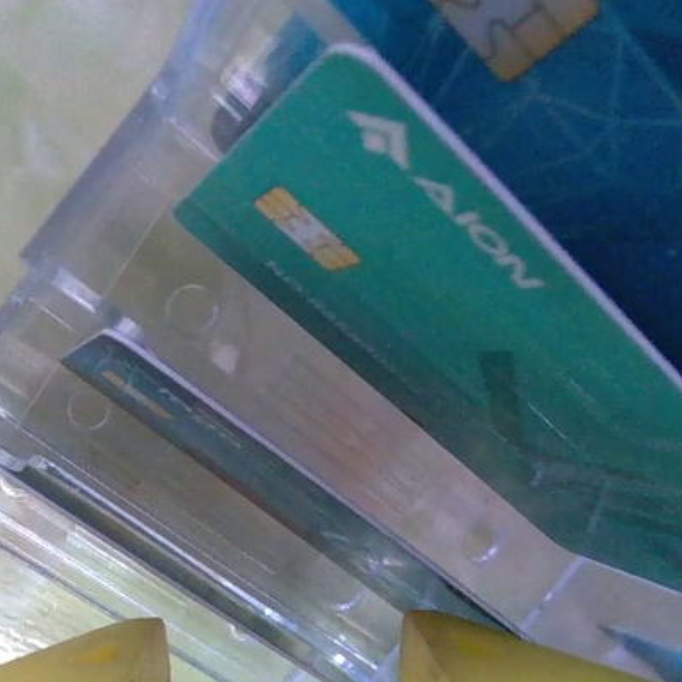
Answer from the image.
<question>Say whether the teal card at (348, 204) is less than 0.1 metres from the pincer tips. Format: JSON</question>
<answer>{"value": true}</answer>
